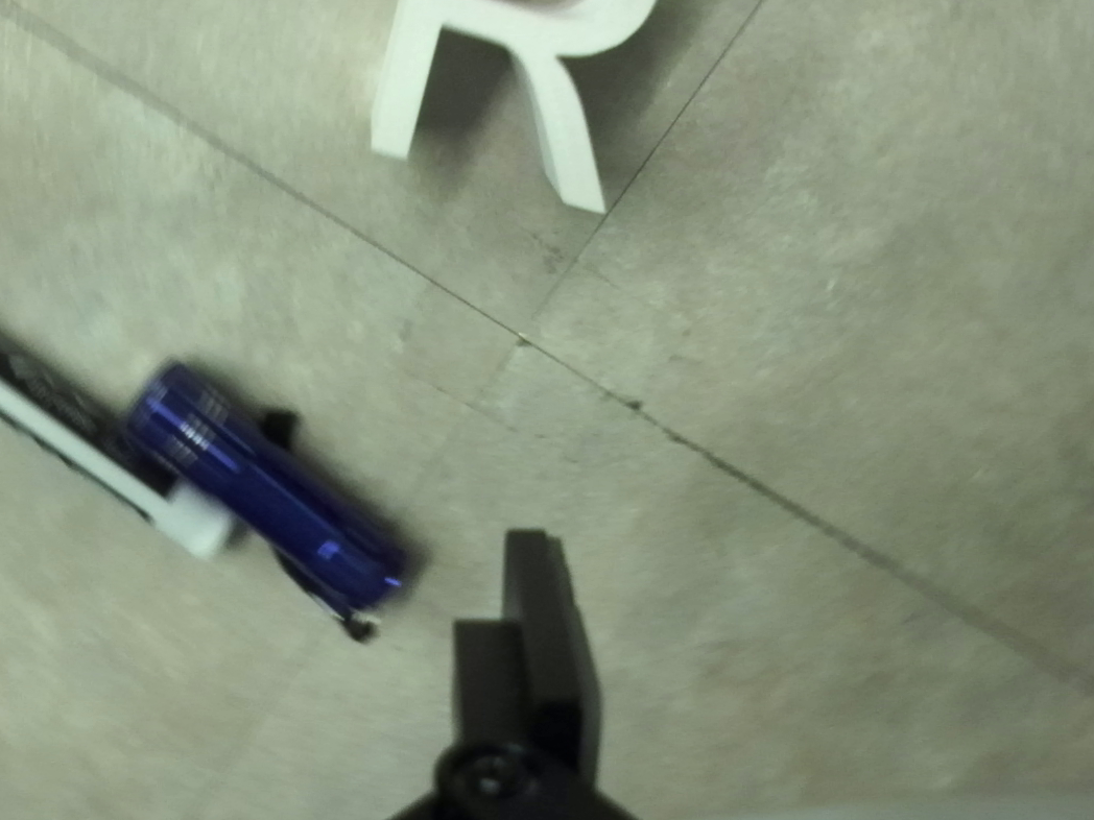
Splitting the image with a vertical line between the white-and-black marker at (62, 424) and the blue flashlight at (257, 485), is the white-and-black marker at (62, 424) in the right or left part? -> Left
If someone pokes the right side of the white-and-black marker at (62, 424) from the camera's perspective, does it slide closer or farther with respect to the blue flashlight at (257, 485)? -> Farther
